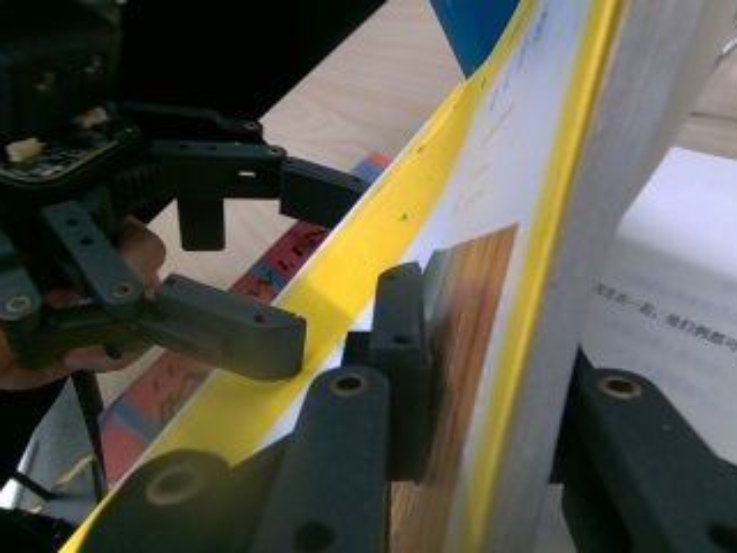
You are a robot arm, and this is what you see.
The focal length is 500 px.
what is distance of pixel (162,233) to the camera 0.447 metres
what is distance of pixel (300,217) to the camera 0.202 metres
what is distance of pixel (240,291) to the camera 0.225 metres
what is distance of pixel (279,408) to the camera 0.141 metres
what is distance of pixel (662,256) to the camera 0.187 metres
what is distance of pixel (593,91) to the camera 0.060 metres
